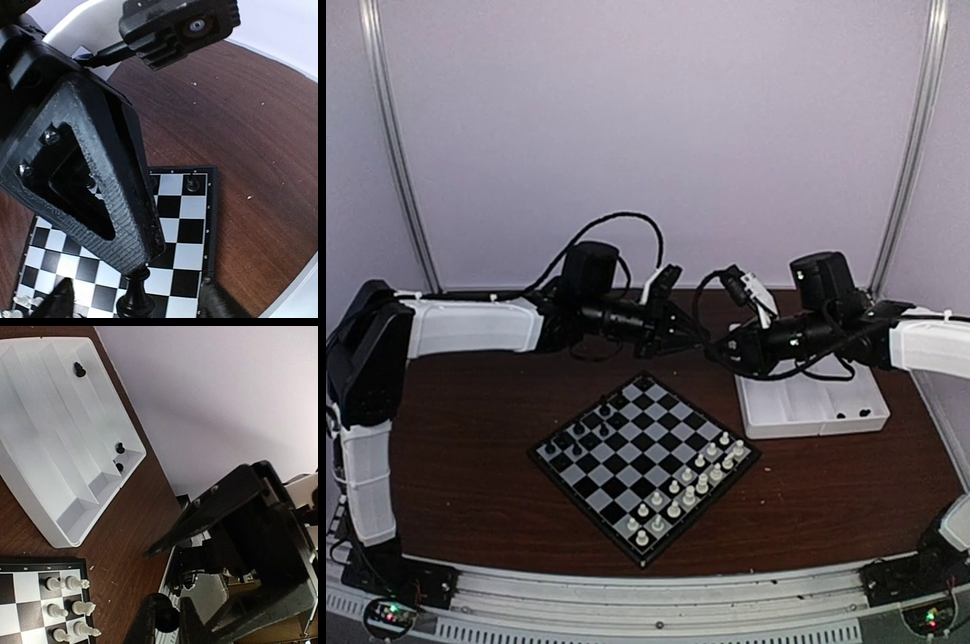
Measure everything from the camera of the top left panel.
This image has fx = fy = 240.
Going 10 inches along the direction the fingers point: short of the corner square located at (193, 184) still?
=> no
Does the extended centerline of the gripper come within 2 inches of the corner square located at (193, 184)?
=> no
